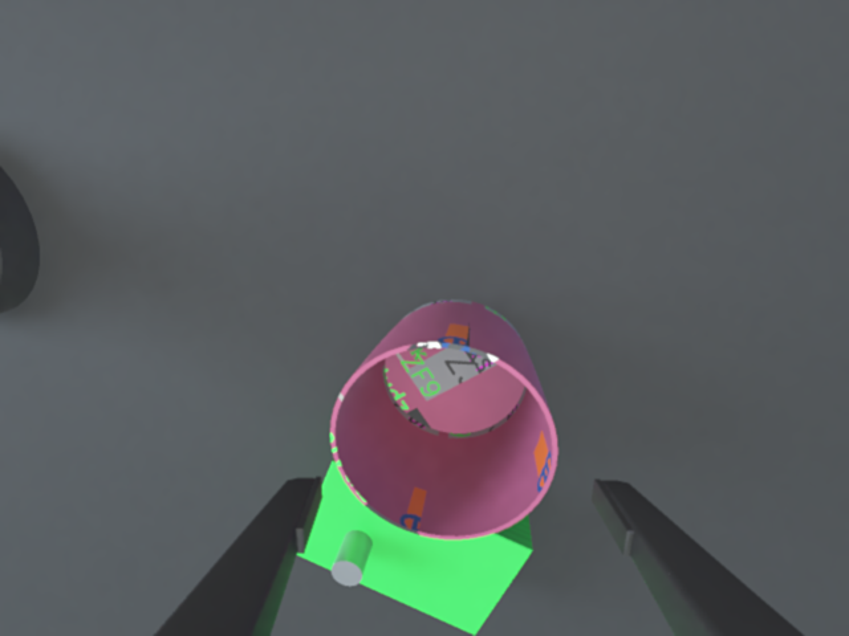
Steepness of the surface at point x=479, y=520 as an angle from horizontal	89 deg
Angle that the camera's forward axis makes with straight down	19 deg
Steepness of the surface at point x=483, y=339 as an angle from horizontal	88 deg
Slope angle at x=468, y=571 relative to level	0 deg
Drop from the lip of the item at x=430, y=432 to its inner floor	5.8 centimetres
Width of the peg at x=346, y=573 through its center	1.3 centimetres
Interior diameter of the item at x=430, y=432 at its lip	6.9 centimetres
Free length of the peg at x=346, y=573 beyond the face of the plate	1.6 centimetres
